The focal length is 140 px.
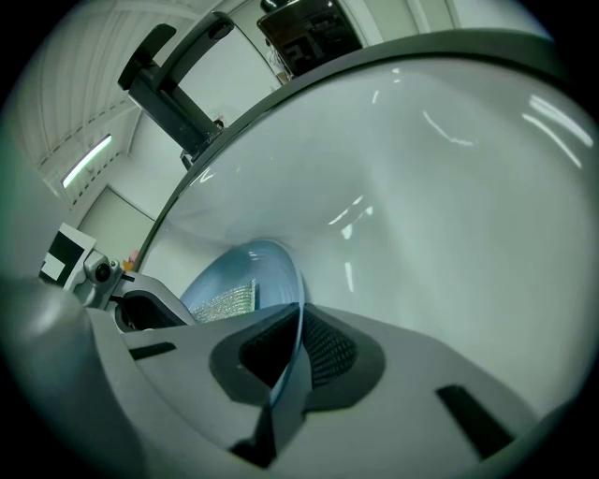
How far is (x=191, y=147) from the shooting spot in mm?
136

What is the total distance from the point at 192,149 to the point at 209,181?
54 millimetres

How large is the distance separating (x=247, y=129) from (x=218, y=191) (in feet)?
0.28

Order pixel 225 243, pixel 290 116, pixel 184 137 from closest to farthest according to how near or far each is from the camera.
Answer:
pixel 290 116, pixel 184 137, pixel 225 243

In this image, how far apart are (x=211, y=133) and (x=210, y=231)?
146 millimetres

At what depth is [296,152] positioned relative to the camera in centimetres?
11.5

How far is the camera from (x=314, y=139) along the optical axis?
0.10 m

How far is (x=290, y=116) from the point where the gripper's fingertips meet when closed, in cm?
15.2

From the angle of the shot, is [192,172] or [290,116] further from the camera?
[192,172]

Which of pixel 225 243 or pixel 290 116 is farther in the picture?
pixel 225 243

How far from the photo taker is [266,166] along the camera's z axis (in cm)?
12.8

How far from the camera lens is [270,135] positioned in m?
0.11

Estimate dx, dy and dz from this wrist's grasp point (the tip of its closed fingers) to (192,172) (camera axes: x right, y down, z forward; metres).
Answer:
(-0.129, -0.133, 0.035)

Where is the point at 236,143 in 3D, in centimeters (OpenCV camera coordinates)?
(-6.4, -9.1, 11.7)

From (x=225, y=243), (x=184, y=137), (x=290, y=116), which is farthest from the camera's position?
(x=225, y=243)

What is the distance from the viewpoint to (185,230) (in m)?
0.22

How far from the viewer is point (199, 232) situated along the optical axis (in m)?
0.21

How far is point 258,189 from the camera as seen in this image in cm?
14.6

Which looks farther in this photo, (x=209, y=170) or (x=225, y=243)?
(x=225, y=243)

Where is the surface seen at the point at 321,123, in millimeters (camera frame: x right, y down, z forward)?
(16, -91, 95)

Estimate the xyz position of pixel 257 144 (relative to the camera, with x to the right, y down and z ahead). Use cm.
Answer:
(-4.1, -8.6, 11.5)

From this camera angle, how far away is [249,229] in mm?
188

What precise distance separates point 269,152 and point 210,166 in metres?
0.08
